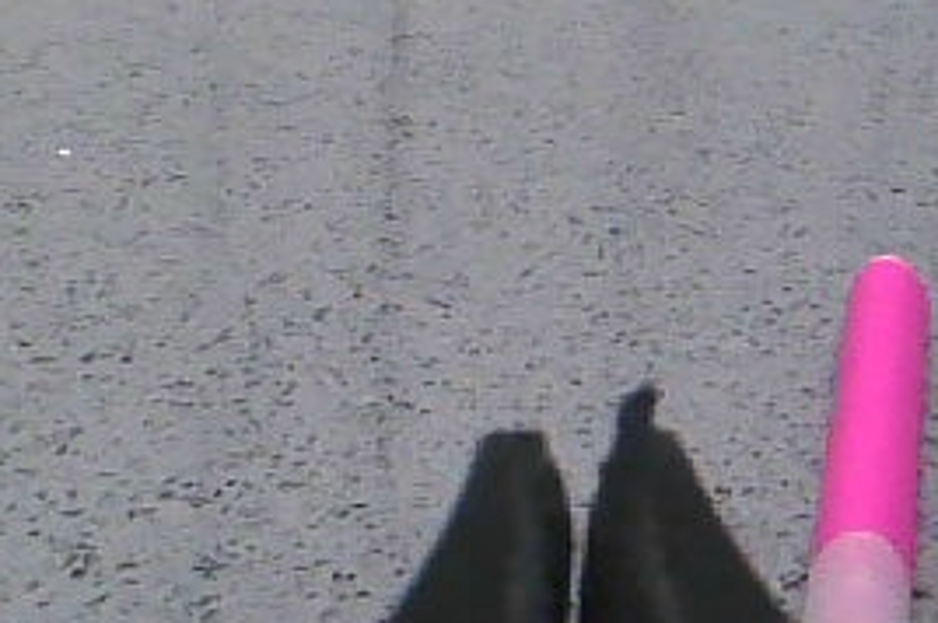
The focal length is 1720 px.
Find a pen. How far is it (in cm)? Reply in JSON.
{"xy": [866, 533], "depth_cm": 26.2}
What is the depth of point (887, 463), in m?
0.28
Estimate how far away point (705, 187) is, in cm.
41.2
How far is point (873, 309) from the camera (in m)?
0.33
